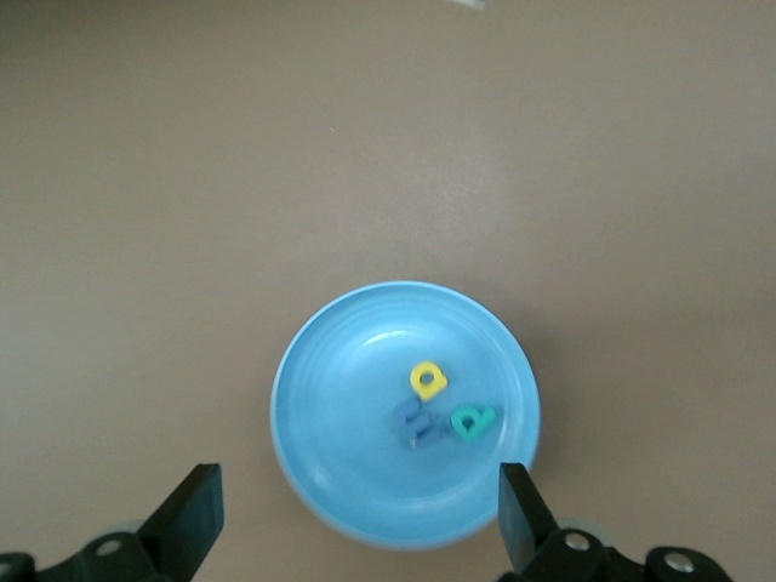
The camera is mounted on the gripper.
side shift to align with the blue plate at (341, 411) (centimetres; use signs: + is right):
-3.0
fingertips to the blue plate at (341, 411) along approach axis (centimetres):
20.1
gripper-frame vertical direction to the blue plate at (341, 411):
down
